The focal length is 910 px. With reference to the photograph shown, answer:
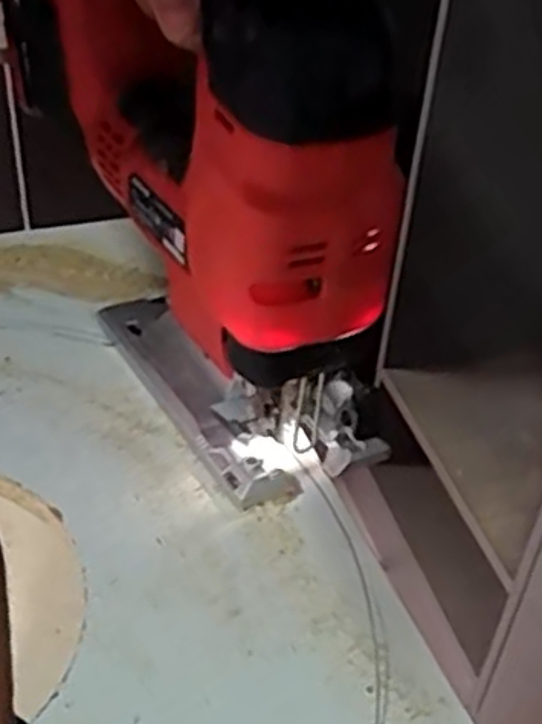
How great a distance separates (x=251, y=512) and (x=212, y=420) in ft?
0.165

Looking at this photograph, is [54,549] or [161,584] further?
[54,549]

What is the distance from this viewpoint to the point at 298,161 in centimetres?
31.2

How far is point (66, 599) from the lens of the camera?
1.277 meters

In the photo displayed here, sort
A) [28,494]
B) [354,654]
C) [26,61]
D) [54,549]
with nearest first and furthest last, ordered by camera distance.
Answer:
[354,654] < [28,494] < [26,61] < [54,549]

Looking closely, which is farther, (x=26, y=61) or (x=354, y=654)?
(x=26, y=61)

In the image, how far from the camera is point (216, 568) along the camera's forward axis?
350 mm

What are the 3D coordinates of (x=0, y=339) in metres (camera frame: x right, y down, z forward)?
(-0.136, -0.011, 0.460)

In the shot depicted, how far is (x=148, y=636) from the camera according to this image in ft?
1.055

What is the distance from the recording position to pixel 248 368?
35.8 centimetres

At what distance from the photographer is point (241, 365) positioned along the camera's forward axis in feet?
1.184

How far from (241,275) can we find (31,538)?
1.076m

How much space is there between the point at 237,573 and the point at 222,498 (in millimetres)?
41

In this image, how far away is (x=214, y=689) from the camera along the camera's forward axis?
1.004 feet

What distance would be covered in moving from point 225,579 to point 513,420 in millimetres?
936

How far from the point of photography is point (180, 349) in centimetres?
44.6

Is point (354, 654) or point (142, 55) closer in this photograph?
point (354, 654)

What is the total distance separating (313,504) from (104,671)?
116 millimetres

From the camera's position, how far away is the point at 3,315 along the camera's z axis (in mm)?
479

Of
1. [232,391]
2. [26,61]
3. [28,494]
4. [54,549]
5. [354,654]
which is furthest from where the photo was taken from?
[54,549]

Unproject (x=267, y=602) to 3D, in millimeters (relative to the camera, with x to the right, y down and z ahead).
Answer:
(-1, 91, 337)

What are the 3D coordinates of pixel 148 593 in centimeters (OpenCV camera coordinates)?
(-4.6, 8.7, 33.6)
